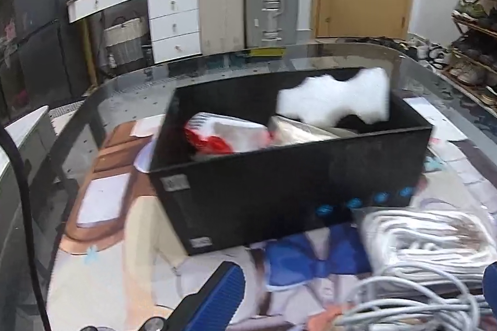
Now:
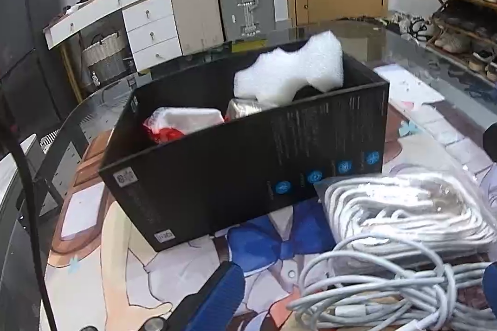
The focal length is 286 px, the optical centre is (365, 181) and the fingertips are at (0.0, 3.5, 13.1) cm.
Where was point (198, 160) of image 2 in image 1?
[253, 177]
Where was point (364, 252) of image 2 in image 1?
[404, 278]
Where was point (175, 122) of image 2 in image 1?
[221, 132]
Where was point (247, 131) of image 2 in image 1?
[301, 156]
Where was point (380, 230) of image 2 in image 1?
[415, 260]
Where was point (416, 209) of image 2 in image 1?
[444, 243]
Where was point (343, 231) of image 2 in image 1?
[382, 258]
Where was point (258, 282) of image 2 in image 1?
[294, 296]
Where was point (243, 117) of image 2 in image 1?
[300, 141]
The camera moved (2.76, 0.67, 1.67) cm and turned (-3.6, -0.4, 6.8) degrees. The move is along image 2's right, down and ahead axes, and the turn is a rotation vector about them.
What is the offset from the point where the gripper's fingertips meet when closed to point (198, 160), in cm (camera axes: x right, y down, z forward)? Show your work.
In image 1: (253, 177)
Lens distortion: too large to triangulate
Depth by eye ≈ 13.3 cm
Right of the camera ≈ -8.9 cm
Down from the camera ≈ -1.1 cm
Offset = (right, down, depth) − fingertips = (-8.9, -1.1, 13.3) − (0.0, 3.5, 13.1) = (-8.9, -4.6, 0.2) cm
Between the fingers? no
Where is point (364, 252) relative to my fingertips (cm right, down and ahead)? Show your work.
In image 1: (404, 278)
Lens distortion: small
Corrected for the turn = (404, 278) rotated by (3.6, 0.4, -6.8) degrees = (415, 253)
Parallax in x = 415 − 364 = 51 px
Pixels from centre = 415 − 365 = 50 px
Depth = (focal length × move right − pixels from centre × move ahead) ÷ parallax = (286 × 2.76 − 50 × 1.67) ÷ 51 = (789.36 − 83.5) ÷ 51 = 705.86 ÷ 51 = 13.8 cm
Right of the camera = (x − centre x) × depth ÷ focal length = (364 − 365) × 13.8 ÷ 286 = 0.0 cm
Down from the camera = (y − centre y) × depth ÷ focal length = (252 − 181) × 13.8 ÷ 286 = 3.4 cm
Offset = (right, down, depth) − fingertips = (0.0, 3.4, 13.8) − (0.0, 3.5, 13.1) = (0.0, -0.1, 0.7) cm
Between the fingers? maybe
